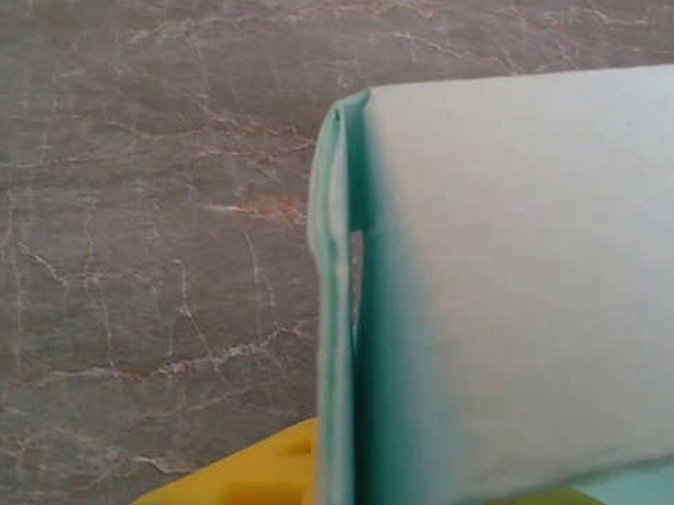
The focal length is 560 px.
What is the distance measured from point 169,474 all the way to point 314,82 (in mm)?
149

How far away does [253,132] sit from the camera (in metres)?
0.200

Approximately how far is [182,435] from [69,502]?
2.9 centimetres

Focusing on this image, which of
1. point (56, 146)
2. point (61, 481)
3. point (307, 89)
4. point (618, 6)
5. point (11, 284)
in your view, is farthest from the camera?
point (618, 6)

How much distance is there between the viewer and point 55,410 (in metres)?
0.145

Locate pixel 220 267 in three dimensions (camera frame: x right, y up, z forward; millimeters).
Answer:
(-36, -5, 172)

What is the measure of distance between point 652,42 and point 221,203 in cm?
23.6

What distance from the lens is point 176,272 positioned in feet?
0.556

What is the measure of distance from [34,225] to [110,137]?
40mm

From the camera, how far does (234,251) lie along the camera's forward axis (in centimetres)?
17.6

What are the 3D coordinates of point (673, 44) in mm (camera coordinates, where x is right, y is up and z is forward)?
(174, 107, 275)

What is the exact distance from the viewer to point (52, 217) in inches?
6.75

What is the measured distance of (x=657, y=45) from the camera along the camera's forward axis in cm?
27.2

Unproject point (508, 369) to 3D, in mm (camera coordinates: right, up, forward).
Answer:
(20, -13, 62)

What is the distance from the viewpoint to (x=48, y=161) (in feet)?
0.594

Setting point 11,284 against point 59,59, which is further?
point 59,59

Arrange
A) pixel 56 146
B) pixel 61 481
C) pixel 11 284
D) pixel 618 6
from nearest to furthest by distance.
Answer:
pixel 61 481, pixel 11 284, pixel 56 146, pixel 618 6

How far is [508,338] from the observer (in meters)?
0.064

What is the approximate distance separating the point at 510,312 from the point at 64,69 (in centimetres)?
19.4

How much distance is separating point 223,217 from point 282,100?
5.7cm

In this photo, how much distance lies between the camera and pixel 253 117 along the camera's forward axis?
0.670 ft

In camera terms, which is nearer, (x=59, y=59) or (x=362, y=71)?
(x=59, y=59)

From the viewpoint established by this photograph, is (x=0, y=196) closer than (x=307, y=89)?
Yes
